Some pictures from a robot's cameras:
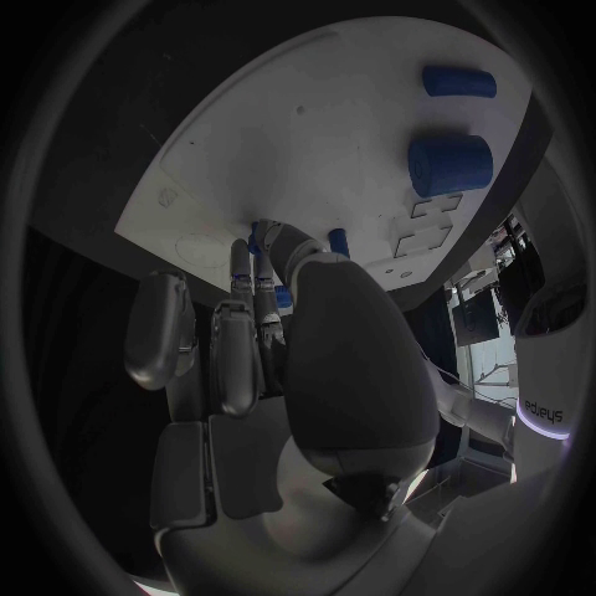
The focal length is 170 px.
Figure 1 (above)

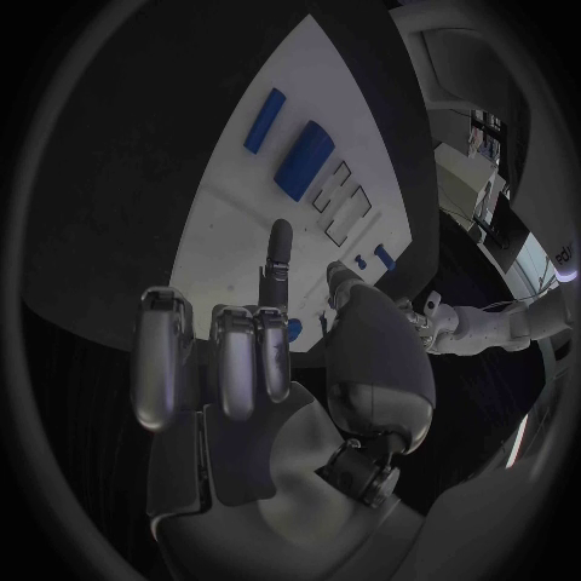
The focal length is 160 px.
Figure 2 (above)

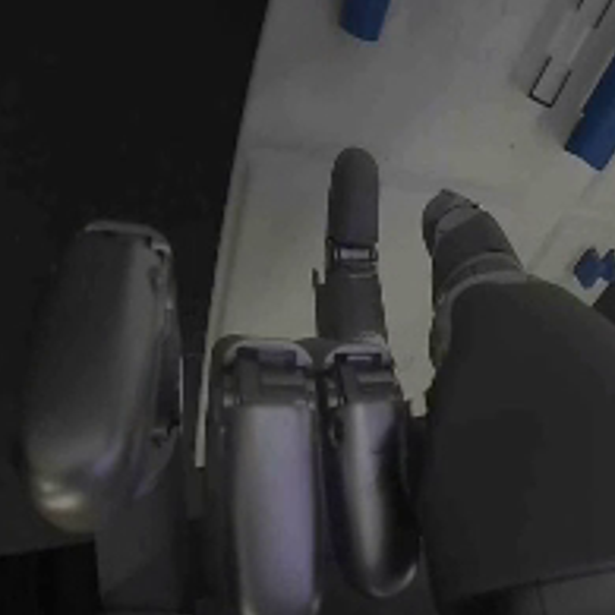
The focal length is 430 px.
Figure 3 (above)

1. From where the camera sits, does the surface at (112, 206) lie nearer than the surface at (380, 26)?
No
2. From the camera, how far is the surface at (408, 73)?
Roughly 152 millimetres
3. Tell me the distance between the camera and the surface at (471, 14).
Roughly 140 millimetres
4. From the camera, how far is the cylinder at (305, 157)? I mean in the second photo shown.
Roughly 129 millimetres
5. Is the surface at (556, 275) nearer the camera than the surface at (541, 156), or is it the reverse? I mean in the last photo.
The surface at (541, 156)
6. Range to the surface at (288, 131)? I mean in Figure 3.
Roughly 154 millimetres
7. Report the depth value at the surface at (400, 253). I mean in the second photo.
Roughly 327 millimetres
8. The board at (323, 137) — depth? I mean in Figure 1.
Roughly 73 millimetres
